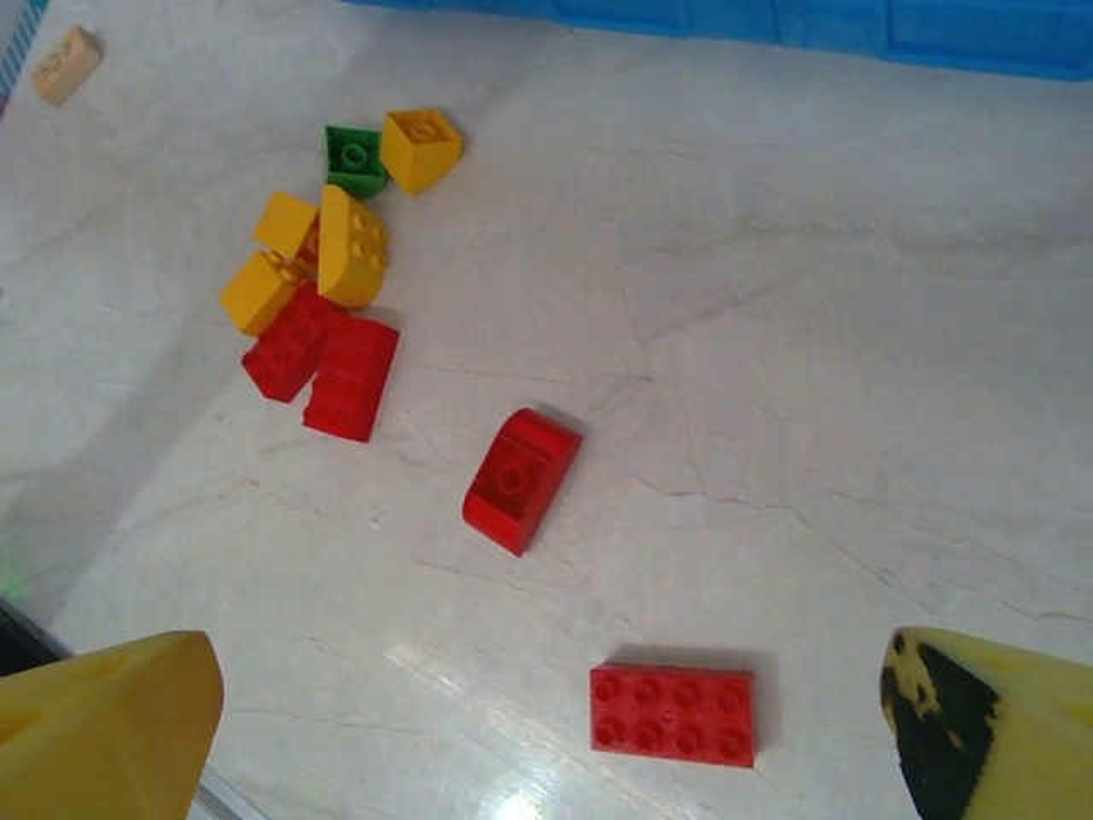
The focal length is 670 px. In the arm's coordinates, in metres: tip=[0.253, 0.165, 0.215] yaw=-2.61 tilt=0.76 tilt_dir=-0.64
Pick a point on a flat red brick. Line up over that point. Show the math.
Flat red brick: pixel (672, 713)
Where the gripper would land: (722, 600)
Gap right in the picture ≈ -0.020 m
Gap up in the picture ≈ -0.043 m
Picture right, in the arm's axes = (cos(yaw), sin(yaw)) = (cos(-2.61), sin(-2.61)) = (-0.862, -0.507)
Picture up, in the arm's axes = (-sin(yaw), cos(yaw)) = (0.507, -0.862)
Move = gap right × picture right + gap up × picture up = -0.020 × (-0.862, -0.507) + (-0.043) × (0.507, -0.862) = (-0.005, 0.047) m
Target = tip + move = (0.253, 0.165) + (-0.005, 0.047) = (0.248, 0.212) m
Length of the move = √((-0.005)² + 0.047²) = 0.047 m
Lined up before moving (within 0.02 m)? 0.047 ≥ 0.02, so no
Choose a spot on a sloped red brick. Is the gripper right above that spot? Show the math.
Sloped red brick: pixel (521, 479)
Where the gripper would land: (722, 600)
Gap right in the picture ≈ -0.082 m
Gap up in the picture ≈ 0.053 m
Picture right, in the arm's axes = (cos(yaw), sin(yaw)) = (cos(-2.61), sin(-2.61)) = (-0.862, -0.507)
Picture up, in the arm's axes = (-sin(yaw), cos(yaw)) = (0.507, -0.862)
Move = gap right × picture right + gap up × picture up = -0.082 × (-0.862, -0.507) + 0.053 × (0.507, -0.862) = (0.098, -0.004) m
Target = tip + move = (0.253, 0.165) + (0.098, -0.004) = (0.351, 0.161) m
Length of the move = √(0.098² + (-0.004)²) = 0.098 m
Lined up (within 0.02 m)? 0.098 ≥ 0.02, so no
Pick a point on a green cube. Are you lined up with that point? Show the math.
Green cube: pixel (352, 158)
Where the gripper would land: (722, 600)
Gap right in the picture ≈ -0.185 m
Gap up in the picture ≈ 0.242 m
Picture right, in the arm's axes = (cos(yaw), sin(yaw)) = (cos(-2.61), sin(-2.61)) = (-0.862, -0.507)
Picture up, in the arm's axes = (-sin(yaw), cos(yaw)) = (0.507, -0.862)
Move = gap right × picture right + gap up × picture up = -0.185 × (-0.862, -0.507) + 0.242 × (0.507, -0.862) = (0.282, -0.115) m
Target = tip + move = (0.253, 0.165) + (0.282, -0.115) = (0.535, 0.050) m
Length of the move = √(0.282² + (-0.115)²) = 0.305 m
Lined up (within 0.02 m)? 0.305 ≥ 0.02, so no
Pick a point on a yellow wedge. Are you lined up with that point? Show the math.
Yellow wedge: pixel (419, 151)
Where the gripper would land: (722, 600)
Gap right in the picture ≈ -0.135 m
Gap up in the picture ≈ 0.227 m
Picture right, in the arm's axes = (cos(yaw), sin(yaw)) = (cos(-2.61), sin(-2.61)) = (-0.862, -0.507)
Picture up, in the arm's axes = (-sin(yaw), cos(yaw)) = (0.507, -0.862)
Move = gap right × picture right + gap up × picture up = -0.135 × (-0.862, -0.507) + 0.227 × (0.507, -0.862) = (0.231, -0.127) m
Target = tip + move = (0.253, 0.165) + (0.231, -0.127) = (0.484, 0.038) m
Length of the move = √(0.231² + (-0.127)²) = 0.264 m
Lined up (within 0.02 m)? 0.264 ≥ 0.02, so no
